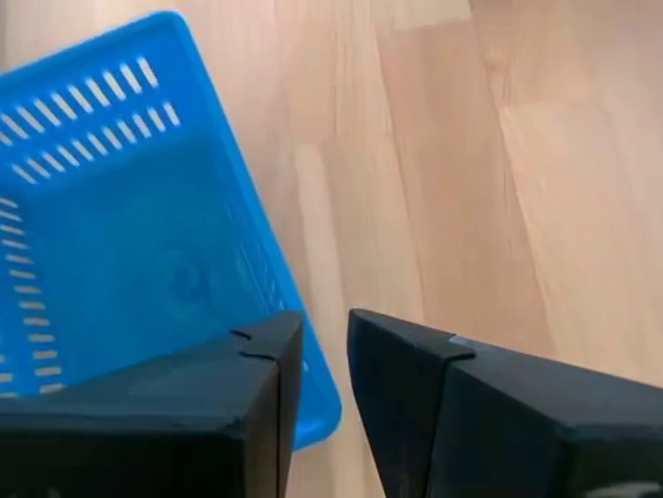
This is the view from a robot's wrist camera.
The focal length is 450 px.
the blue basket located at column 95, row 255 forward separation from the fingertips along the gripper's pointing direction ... 119mm.
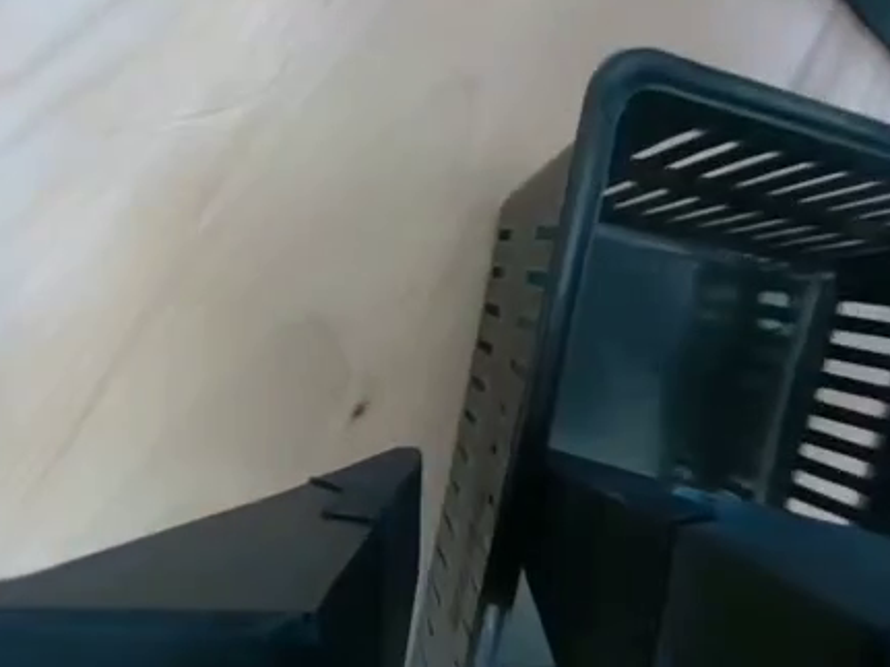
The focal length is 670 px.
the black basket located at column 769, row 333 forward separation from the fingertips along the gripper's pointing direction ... 66mm.
